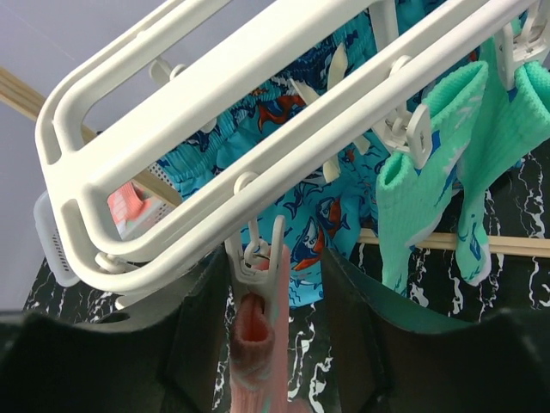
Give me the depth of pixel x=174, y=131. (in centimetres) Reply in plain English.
The camera is 13.8 centimetres from pixel x=174, y=131.
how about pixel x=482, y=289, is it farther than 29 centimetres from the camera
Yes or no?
yes
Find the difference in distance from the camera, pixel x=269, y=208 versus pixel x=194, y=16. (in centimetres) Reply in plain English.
13.3 centimetres, approximately.
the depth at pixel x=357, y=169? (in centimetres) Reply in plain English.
About 38.7 centimetres from the camera.
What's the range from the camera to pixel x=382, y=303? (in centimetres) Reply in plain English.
Estimated at 8.3 centimetres.
